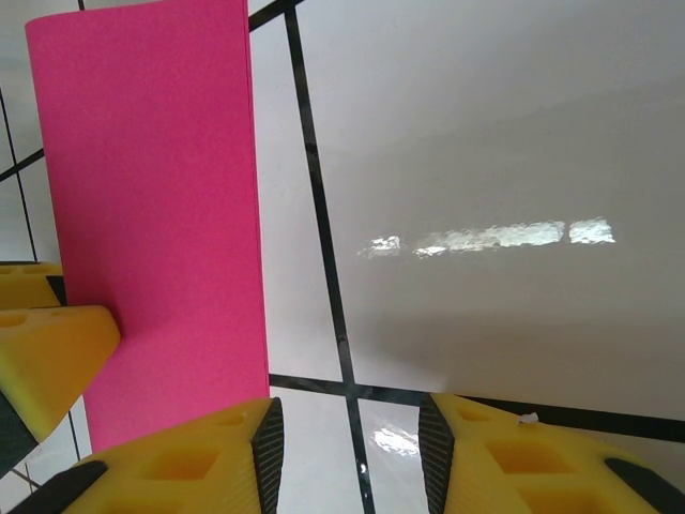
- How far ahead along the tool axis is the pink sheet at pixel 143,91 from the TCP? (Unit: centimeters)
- Roughly 6.7 cm.
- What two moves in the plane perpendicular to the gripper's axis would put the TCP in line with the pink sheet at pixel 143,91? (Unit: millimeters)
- It's 62 mm left and 62 mm up.
